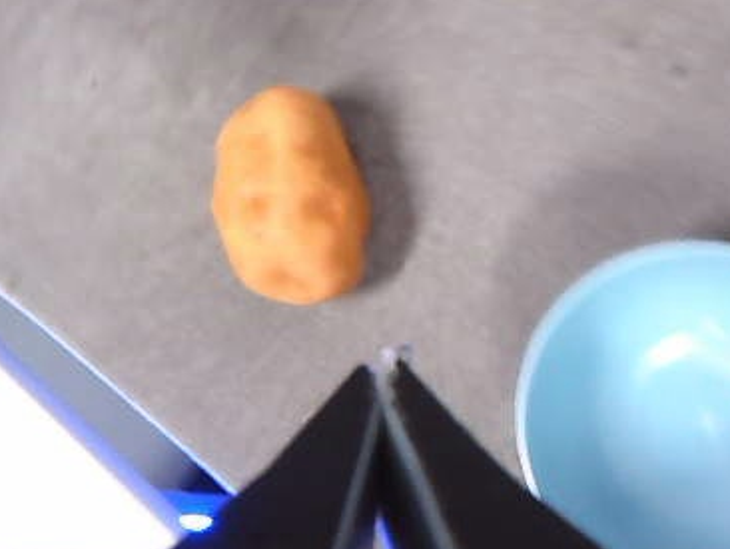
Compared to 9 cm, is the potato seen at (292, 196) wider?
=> nope
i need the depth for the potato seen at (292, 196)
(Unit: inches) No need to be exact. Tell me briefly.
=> The camera sees the potato seen at (292, 196) at a depth of 14 in.
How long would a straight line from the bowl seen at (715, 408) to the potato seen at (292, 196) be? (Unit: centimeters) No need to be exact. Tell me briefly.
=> Going straight from the bowl seen at (715, 408) to the potato seen at (292, 196) covers 18 cm.
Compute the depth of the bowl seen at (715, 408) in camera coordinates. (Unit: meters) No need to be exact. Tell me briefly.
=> The distance from the camera to the bowl seen at (715, 408) is 0.34 m.
